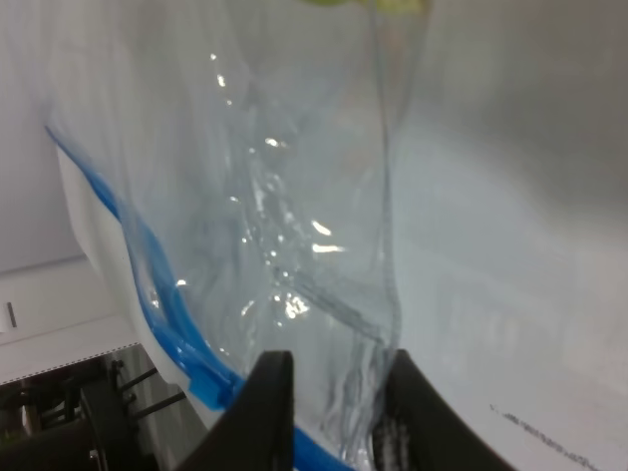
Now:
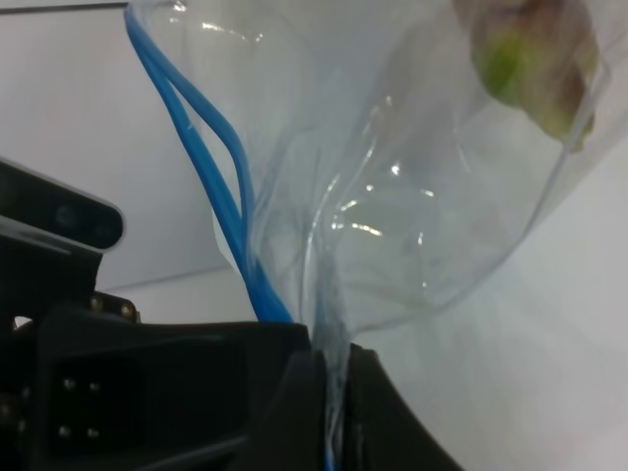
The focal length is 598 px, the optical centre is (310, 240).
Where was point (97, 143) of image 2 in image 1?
out of view
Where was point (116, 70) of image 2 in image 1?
out of view
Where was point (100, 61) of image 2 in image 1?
out of view
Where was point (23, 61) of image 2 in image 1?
out of view
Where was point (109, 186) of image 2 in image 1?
out of view
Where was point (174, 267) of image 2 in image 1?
[28, 257]
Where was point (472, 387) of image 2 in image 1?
hidden
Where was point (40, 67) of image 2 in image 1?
out of view
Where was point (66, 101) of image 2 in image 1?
out of view
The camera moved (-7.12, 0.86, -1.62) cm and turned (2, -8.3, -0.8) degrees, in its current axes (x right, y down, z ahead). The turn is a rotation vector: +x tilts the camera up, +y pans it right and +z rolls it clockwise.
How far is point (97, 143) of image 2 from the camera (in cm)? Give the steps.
Same point in image 1: out of view, so can't triangulate
Depth ≈ 80.7 cm
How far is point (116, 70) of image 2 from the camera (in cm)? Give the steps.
Same point in image 1: out of view, so can't triangulate
Depth ≈ 75.1 cm
